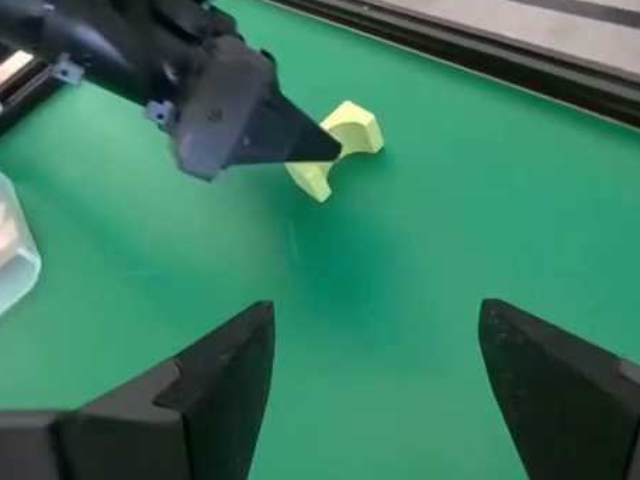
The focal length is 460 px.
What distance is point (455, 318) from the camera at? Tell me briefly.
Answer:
23.0 centimeters, roughly.
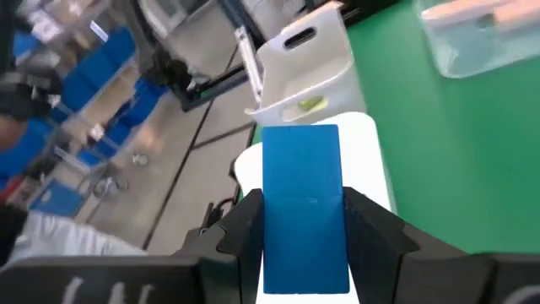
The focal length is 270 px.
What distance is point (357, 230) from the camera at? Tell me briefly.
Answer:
8.1 centimeters, roughly.
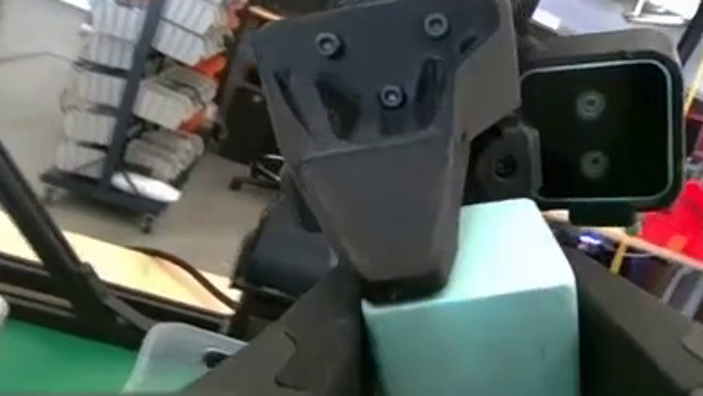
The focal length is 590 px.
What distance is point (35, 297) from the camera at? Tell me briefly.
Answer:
53.4 centimeters, roughly.
